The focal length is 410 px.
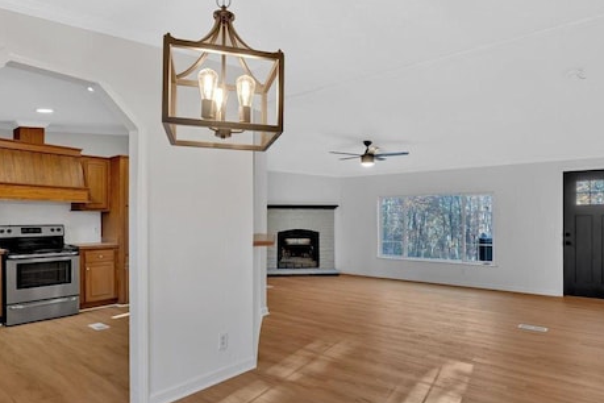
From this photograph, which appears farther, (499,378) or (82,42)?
(499,378)

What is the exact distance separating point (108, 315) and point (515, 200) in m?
6.97

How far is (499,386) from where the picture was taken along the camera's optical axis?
3.06 m

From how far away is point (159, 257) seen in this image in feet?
9.67

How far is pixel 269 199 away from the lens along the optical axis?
9.47 metres

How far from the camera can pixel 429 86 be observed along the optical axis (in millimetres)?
4485

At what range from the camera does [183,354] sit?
3.04 meters

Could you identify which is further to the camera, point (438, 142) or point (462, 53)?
point (438, 142)

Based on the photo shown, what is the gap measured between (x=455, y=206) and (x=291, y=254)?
3.99 metres

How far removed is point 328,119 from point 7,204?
4561 millimetres

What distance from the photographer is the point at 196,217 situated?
10.5ft

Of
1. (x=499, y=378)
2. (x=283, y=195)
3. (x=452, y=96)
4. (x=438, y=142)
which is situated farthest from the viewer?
(x=283, y=195)

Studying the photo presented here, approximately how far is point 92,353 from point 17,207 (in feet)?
9.40

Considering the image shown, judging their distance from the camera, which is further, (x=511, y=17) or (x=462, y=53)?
(x=462, y=53)

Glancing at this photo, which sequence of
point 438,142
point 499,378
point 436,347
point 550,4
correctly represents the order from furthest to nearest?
1. point 438,142
2. point 436,347
3. point 499,378
4. point 550,4

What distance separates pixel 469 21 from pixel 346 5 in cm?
88

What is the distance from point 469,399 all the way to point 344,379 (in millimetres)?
972

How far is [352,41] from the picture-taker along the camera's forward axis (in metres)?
3.16

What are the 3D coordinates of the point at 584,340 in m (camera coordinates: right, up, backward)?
(3.11, -1.52, -4.22)

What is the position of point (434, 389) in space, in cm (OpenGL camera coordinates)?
(104, -146, -304)

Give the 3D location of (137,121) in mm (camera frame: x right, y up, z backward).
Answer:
(-1121, 541, -2894)

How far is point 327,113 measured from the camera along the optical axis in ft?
19.4

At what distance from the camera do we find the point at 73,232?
6300mm
